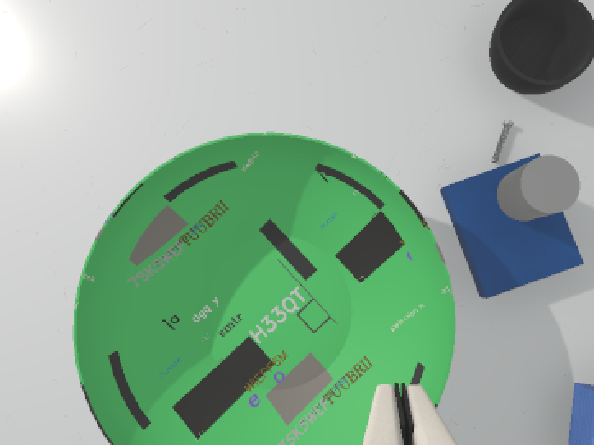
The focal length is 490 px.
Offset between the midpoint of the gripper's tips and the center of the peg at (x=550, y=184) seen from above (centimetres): 15.3
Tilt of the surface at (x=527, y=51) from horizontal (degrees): 0
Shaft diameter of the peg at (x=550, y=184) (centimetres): 3.9
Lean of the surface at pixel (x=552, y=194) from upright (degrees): 90
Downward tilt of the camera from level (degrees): 82
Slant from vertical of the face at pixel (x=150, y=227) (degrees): 46
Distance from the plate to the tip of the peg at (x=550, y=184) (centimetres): 4.9
